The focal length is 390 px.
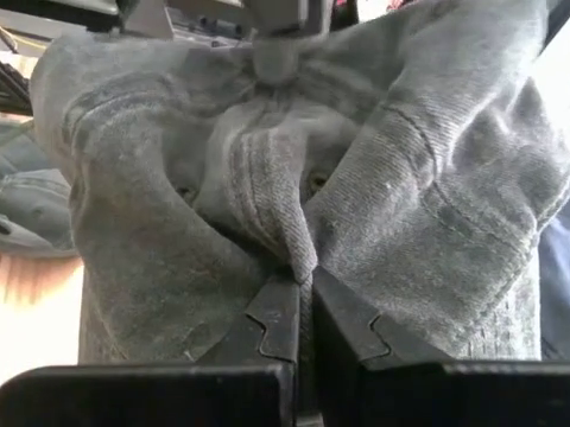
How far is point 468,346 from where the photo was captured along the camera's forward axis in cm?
10.9

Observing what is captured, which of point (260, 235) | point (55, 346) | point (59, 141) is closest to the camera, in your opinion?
point (260, 235)

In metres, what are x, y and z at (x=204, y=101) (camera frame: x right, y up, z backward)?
(-0.029, 0.040, -0.135)

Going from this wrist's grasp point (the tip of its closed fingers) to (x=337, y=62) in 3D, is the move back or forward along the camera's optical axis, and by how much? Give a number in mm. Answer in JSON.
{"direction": "forward", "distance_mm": 29}

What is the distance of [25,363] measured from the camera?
30.1 cm

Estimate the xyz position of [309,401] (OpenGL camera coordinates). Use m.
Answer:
(0.005, -0.042, -0.086)

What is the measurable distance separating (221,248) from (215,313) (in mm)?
18

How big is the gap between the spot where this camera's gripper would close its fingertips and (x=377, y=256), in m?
0.021

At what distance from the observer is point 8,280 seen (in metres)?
0.345

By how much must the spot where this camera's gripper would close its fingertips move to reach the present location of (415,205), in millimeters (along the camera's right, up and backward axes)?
(32, 21, -5)

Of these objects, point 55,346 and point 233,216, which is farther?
point 55,346

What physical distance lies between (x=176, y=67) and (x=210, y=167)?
0.044 m

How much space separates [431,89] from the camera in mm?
116

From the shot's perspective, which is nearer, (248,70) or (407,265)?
(407,265)

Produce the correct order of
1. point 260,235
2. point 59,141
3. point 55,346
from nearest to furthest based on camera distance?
point 260,235 < point 59,141 < point 55,346

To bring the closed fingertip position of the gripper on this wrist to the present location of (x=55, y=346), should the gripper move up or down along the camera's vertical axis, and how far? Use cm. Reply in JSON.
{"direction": "down", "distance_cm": 9.6}

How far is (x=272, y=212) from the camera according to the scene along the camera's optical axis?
0.330 ft

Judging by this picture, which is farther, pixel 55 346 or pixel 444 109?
pixel 55 346

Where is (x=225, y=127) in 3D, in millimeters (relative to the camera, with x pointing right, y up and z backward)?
(-20, 29, -129)

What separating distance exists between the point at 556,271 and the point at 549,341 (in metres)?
0.042

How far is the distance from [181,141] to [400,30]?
8.6cm

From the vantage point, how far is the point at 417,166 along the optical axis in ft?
0.363

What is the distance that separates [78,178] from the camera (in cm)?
11.9

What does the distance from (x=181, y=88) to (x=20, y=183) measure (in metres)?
0.350

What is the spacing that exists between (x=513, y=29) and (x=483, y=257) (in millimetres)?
75

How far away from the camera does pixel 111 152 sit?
0.373 feet

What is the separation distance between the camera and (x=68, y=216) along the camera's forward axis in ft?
1.285
